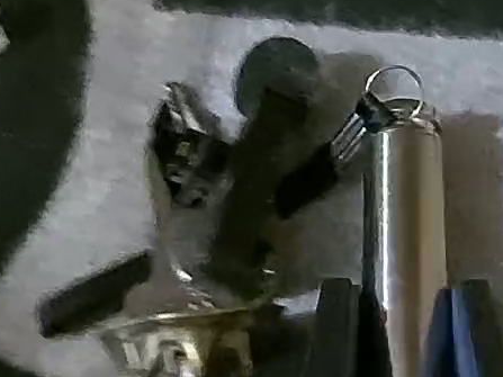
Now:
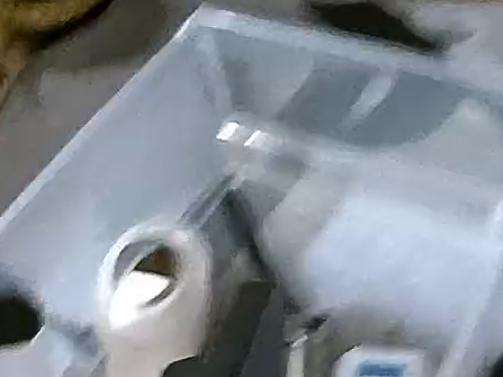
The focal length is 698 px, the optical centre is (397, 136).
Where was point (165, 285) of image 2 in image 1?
out of view
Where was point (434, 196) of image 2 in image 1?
out of view
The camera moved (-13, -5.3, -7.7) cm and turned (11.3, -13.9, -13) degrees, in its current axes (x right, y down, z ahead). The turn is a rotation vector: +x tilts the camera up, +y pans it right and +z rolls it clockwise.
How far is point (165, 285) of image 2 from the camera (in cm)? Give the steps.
Match in image 1: out of view, so can't triangulate
Depth by eye ~ 22.8 cm
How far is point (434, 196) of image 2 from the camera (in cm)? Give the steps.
Match in image 1: out of view, so can't triangulate
Depth by eye ~ 29.0 cm
